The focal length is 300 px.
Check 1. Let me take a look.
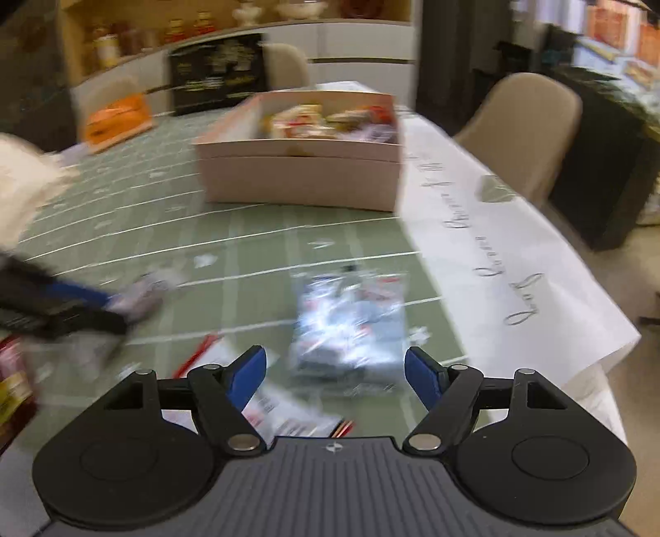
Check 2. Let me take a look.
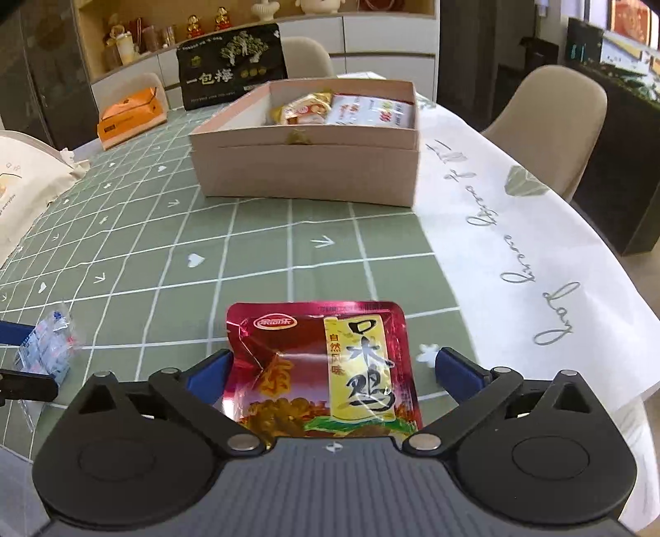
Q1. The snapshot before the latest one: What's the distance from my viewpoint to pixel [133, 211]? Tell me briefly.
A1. Looks like 11.6 inches.

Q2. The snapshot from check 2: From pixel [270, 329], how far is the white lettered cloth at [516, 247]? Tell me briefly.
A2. Estimated: 7.0 inches.

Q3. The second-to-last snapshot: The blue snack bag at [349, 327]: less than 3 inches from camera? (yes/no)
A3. no

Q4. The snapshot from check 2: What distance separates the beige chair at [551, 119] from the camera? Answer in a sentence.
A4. It's 24.6 inches away.

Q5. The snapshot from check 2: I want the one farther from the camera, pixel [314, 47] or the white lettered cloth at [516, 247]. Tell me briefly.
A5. Pixel [314, 47].

